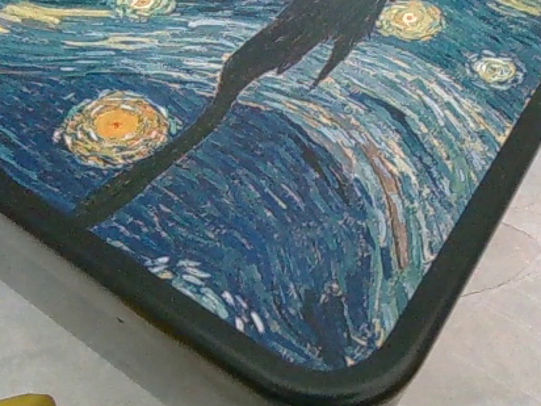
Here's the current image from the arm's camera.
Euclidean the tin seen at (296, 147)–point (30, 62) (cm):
5.1
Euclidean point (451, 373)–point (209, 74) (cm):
10.9
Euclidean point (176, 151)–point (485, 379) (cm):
11.5
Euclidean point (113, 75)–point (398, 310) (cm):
6.4
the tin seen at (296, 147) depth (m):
0.086
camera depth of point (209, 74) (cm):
9.6
